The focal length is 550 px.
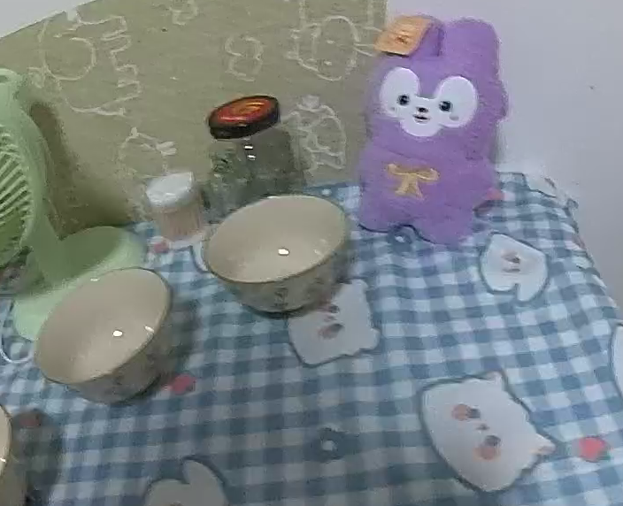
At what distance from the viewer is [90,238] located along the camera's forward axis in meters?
0.62

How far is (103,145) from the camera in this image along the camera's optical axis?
604 millimetres

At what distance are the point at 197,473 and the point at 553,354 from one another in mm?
294

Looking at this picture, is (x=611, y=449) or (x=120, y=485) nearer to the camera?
(x=611, y=449)

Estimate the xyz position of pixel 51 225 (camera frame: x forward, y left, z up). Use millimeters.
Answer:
(545, 282, 43)

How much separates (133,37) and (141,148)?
0.437 ft

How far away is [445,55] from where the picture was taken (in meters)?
0.49

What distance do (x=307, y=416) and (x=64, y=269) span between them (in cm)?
34.0

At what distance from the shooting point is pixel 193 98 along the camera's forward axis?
0.57 metres

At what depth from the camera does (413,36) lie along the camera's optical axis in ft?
1.62

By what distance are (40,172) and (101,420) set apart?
0.21 meters

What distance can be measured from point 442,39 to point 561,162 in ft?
0.76

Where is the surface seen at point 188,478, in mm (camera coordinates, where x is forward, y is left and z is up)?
(372, 96, -159)

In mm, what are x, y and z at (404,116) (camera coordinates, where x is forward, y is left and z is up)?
(494, -81, 129)

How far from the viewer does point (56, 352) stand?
0.42 m

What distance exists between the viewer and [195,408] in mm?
423

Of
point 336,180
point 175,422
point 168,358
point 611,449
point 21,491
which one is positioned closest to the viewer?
point 611,449

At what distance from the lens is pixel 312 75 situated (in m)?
0.56

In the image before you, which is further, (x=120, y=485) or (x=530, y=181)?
(x=530, y=181)

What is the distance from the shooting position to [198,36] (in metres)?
0.53

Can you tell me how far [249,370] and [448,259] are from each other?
0.21 metres

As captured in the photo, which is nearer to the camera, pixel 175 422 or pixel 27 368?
pixel 175 422

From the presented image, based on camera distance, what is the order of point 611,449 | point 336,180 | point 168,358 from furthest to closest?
point 336,180, point 168,358, point 611,449
